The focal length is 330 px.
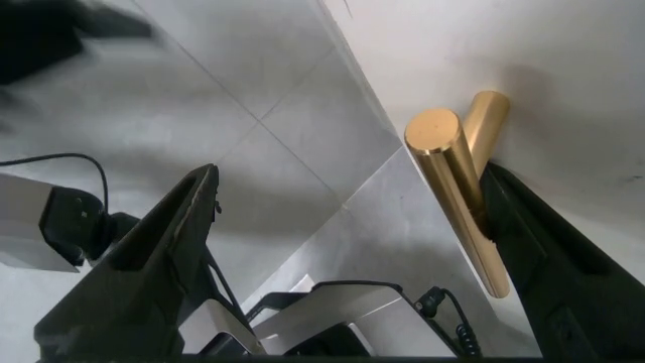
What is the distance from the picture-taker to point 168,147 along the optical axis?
1.923 ft

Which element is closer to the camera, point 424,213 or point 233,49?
point 233,49

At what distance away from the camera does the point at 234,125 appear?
2.023 feet

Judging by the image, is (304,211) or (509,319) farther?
(304,211)

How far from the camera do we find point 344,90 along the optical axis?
685mm

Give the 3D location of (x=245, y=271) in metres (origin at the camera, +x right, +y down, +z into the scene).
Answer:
(-0.204, 0.241, 0.871)

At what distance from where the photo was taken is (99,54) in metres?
0.462

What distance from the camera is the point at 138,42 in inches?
18.68

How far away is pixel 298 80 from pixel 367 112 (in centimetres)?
19.5

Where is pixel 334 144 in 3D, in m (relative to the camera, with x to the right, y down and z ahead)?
(0.026, -0.082, 0.754)

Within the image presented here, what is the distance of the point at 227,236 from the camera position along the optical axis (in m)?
0.773

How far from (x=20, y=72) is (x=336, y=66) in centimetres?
48.5

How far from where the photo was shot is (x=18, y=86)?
0.445m

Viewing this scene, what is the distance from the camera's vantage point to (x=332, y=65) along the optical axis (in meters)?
0.640

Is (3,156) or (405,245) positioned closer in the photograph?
(3,156)

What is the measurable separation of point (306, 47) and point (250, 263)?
552 millimetres

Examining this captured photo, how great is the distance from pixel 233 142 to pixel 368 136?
12.72 inches

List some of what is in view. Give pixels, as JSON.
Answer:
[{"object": "handle", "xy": [459, 192]}]
